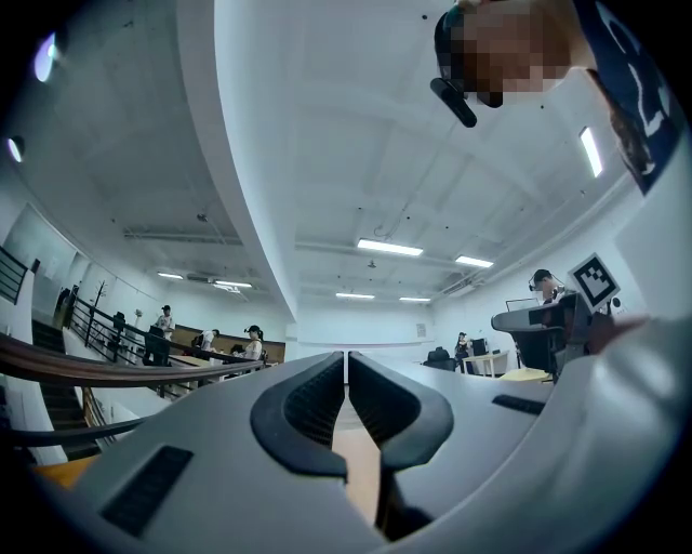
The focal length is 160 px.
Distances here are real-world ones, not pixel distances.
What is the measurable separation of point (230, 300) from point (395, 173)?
5249mm

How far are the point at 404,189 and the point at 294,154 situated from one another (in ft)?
5.786

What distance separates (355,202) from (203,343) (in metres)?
4.449

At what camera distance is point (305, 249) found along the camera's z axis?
335.8 centimetres

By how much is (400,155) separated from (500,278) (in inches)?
179.93

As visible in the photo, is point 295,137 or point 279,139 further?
point 295,137

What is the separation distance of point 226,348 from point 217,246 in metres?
2.757

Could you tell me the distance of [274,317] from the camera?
459.1cm

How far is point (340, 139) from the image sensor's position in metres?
1.725

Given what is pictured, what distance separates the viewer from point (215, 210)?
86.32 inches

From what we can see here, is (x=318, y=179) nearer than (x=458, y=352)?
Yes

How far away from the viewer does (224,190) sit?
0.857 m

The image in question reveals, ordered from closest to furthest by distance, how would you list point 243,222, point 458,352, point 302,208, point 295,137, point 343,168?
1. point 243,222
2. point 295,137
3. point 343,168
4. point 302,208
5. point 458,352

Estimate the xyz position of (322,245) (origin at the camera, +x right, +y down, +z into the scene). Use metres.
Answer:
(-0.513, -0.681, 3.343)

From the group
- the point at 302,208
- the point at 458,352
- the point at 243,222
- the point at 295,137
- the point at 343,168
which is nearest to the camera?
the point at 243,222

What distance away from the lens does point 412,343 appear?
15.961 feet

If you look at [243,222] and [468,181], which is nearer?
[243,222]

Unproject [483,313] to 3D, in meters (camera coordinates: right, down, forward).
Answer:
(4.124, 1.077, 4.037)

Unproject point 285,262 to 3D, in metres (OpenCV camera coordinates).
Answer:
(-1.027, -0.256, 2.631)

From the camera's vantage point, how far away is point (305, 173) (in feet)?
6.935

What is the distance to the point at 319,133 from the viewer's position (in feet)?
5.399

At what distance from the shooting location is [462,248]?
370.3cm

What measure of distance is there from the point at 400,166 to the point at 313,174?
1.291 metres
